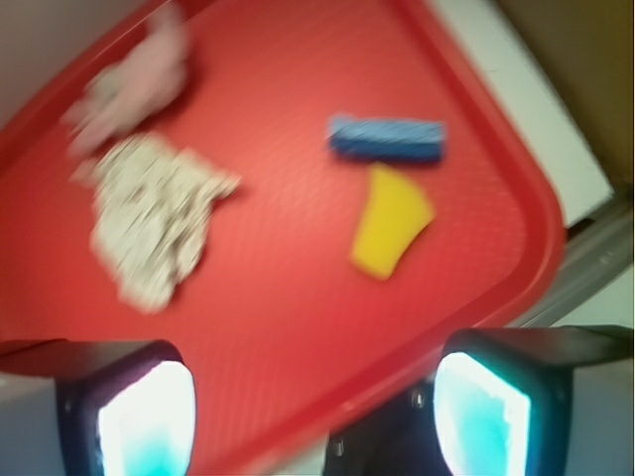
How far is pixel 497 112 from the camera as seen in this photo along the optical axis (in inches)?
7.33

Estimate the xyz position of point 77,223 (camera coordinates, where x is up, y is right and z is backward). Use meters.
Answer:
(0.014, -0.161, -0.228)

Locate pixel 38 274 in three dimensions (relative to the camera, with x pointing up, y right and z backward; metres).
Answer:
(-0.024, -0.198, -0.232)

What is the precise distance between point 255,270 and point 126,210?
9.0cm

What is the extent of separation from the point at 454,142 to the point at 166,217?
186 millimetres

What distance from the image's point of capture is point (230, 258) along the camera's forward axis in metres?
0.215

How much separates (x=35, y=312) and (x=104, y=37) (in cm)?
20.9

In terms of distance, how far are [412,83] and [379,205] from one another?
0.088 m

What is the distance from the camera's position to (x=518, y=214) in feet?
0.648

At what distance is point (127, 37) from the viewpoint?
212mm

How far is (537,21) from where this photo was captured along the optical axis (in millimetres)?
176

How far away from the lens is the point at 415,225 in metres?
0.183

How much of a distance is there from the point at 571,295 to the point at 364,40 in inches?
8.19

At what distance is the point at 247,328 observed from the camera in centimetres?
21.4

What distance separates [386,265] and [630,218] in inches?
6.46

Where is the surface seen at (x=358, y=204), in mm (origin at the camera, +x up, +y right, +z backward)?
(24, 36, -207)

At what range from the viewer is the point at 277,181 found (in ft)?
0.695

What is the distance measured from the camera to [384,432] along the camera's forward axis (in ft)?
0.626
